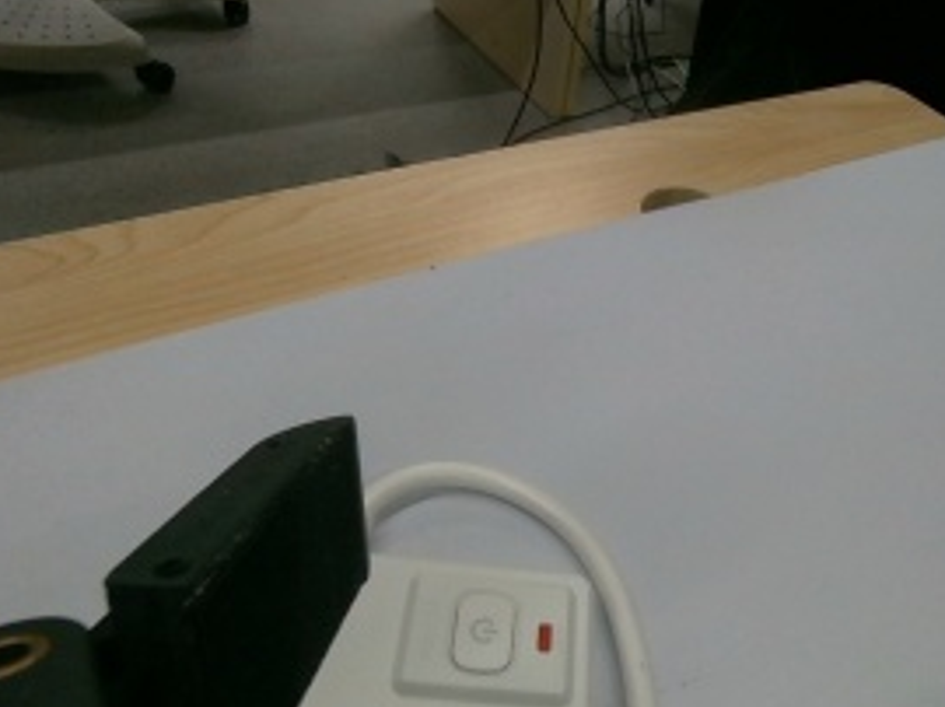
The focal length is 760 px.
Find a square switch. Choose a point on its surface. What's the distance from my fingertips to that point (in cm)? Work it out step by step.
Where the fingertips would meet: pixel (650, 460), depth ≈ 11.4 cm
Square switch: pixel (484, 638), depth ≈ 16.8 cm
Ahead = object depth - fingertip depth = 16.8 - 11.4 = 5.4 cm
Right of the fingertips ≈ -3.2 cm
Down from the fingertips ≈ 4.3 cm
Distance = √(ahead² + right² + down²) = √(5.4² + (-3.2)² + 4.3²) = 7.6 cm
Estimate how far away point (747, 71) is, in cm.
120.8
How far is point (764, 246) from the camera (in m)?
0.33
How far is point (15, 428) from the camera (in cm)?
21.6
